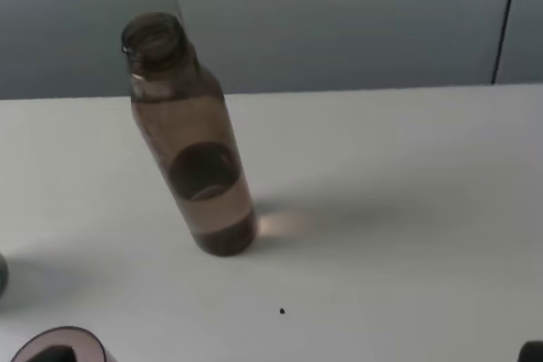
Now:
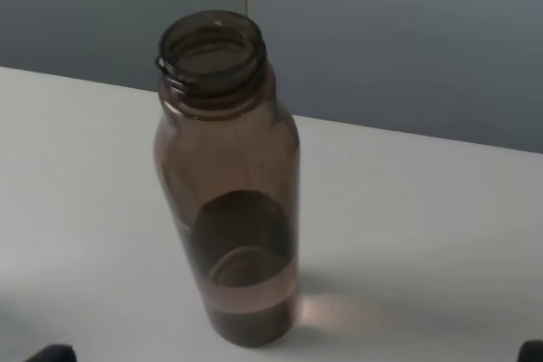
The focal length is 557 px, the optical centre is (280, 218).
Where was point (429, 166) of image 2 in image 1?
[344, 111]
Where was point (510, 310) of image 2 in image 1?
[410, 196]
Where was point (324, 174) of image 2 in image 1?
[265, 132]
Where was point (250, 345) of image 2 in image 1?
[227, 255]
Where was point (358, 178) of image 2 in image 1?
[291, 130]
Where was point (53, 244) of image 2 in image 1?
[70, 218]
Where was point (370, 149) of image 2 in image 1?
[298, 108]
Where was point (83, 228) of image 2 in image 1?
[90, 203]
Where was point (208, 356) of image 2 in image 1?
[198, 267]
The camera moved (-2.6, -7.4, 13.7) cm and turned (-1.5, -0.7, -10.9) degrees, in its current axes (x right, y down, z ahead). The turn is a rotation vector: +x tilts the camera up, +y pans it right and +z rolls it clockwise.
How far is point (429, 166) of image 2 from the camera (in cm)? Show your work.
Same point in image 1: (344, 111)
Lens distortion: small
With the camera's turn undone = (344, 111) rotated by (1.5, 0.7, 10.9) degrees = (372, 111)
Shift in x = 372 - 429 = -57 px
Pixels from centre = 372 - 280 = 92 px
Depth = (focal length · move right - pixels from centre · move ahead) / shift = (557 · (-2.6) - 92 · 13.7) / (-57) = (-1448.2 - 1260.4) / (-57) = -2708.6 / (-57) = 47.5 cm
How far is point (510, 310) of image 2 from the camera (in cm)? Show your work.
Same point in image 1: (410, 196)
Lens distortion: small
With the camera's turn undone = (410, 196) rotated by (1.5, 0.7, 10.9) degrees = (420, 207)
Shift in y = 207 - 310 = -103 px
Pixels from centre = 207 - 218 = -11 px
Depth = (focal length · move down - pixels from centre · move ahead) / shift = (557 · (-7.4) - (-11) · 13.7) / (-103) = (-4121.8 - (-150.7)) / (-103) = -3971.1 / (-103) = 38.6 cm
